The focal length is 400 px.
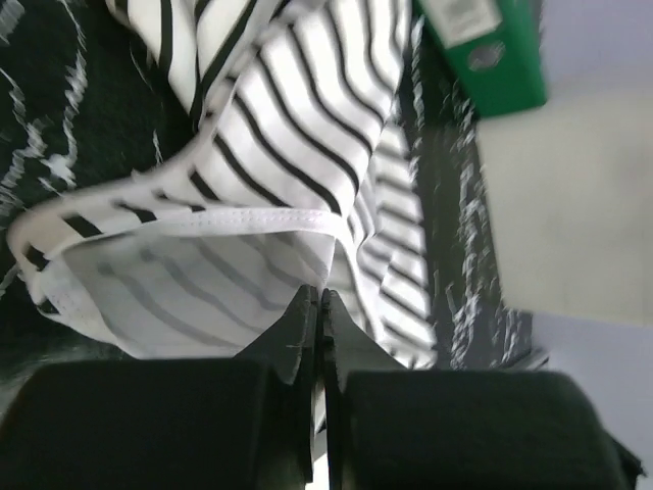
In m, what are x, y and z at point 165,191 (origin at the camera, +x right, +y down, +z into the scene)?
(-0.071, -0.025, 0.174)

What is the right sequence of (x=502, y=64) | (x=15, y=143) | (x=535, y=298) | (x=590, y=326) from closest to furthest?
(x=15, y=143) < (x=502, y=64) < (x=535, y=298) < (x=590, y=326)

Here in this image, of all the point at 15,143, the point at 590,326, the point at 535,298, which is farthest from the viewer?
the point at 590,326

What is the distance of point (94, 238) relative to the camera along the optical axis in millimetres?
155

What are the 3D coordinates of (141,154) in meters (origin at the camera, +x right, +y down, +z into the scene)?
(-0.087, -0.044, 0.184)

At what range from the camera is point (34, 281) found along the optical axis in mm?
151

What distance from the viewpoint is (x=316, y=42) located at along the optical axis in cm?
18.9

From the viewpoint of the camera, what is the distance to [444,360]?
0.42 metres

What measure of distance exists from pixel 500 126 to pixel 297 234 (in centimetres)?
35.7

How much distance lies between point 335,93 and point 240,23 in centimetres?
5.6

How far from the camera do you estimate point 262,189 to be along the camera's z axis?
0.19 meters

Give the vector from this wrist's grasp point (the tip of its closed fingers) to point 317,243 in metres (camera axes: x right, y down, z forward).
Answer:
(-0.003, -0.022, 0.030)

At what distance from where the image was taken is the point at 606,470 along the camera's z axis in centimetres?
2.9

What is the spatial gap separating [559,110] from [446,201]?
147 millimetres

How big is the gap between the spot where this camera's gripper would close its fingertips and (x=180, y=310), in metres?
0.08

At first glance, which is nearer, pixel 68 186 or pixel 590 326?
pixel 68 186

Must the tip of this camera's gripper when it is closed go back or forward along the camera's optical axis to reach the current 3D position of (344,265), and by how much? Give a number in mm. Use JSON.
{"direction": "forward", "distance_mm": 55}

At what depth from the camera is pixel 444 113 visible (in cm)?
39.8

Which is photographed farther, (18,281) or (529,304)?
(529,304)

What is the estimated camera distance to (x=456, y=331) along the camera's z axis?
438mm

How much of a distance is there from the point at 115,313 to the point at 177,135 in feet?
0.29

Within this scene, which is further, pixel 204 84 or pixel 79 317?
pixel 204 84

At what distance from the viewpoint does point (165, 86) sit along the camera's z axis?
0.19 metres

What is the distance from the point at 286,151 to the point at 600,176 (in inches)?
14.13

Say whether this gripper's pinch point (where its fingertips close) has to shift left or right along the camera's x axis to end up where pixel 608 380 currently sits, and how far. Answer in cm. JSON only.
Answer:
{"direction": "right", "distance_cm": 2.6}

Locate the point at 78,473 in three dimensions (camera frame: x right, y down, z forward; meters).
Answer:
(-0.018, 0.016, 0.028)

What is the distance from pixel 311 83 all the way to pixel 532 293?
0.44 meters
